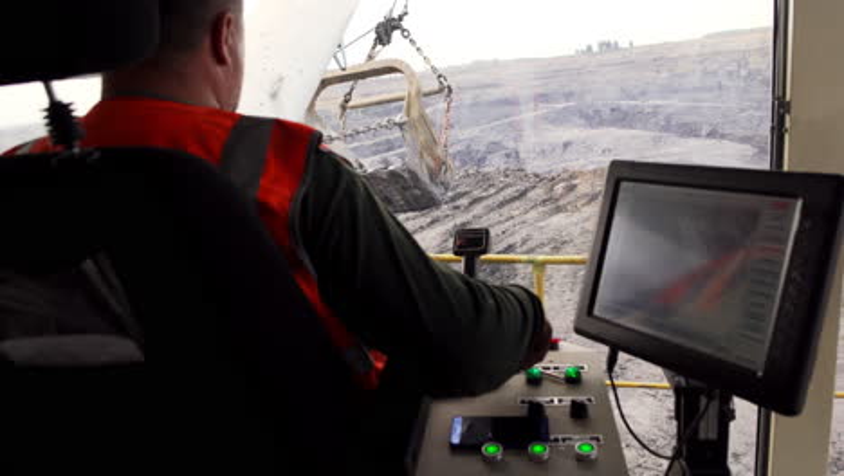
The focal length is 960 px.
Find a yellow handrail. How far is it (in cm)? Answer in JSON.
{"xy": [522, 260], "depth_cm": 321.6}
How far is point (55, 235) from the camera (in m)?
1.455
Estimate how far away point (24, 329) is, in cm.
154.5
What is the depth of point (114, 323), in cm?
152.4
